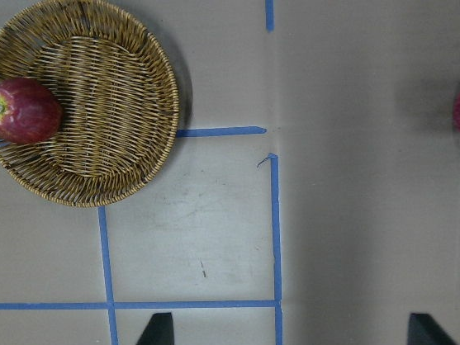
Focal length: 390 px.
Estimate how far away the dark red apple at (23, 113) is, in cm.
44.9
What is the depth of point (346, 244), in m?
0.512
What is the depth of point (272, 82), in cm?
48.2
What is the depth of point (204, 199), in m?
0.512
